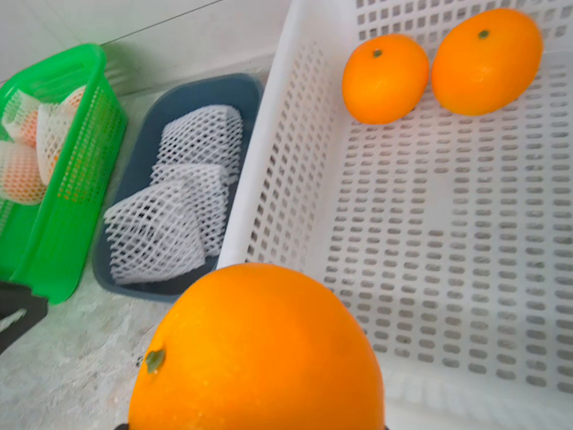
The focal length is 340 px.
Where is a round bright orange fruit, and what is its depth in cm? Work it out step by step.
Pixel: (385, 73)
Opposite edges: (342, 79), (427, 79)
Apparent size = 427 − 342 = 85 px
Actual size ≈ 7.4 cm
Depth = focal length × actual size ÷ apparent size = 340 × 7.4 ÷ 85 = 29.6 cm
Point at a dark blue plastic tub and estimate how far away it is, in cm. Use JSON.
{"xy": [237, 90], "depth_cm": 38.7}
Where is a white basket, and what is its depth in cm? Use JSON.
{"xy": [523, 242], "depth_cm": 25.2}
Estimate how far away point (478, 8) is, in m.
0.304
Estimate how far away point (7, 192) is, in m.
0.524
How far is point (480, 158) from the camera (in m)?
0.289
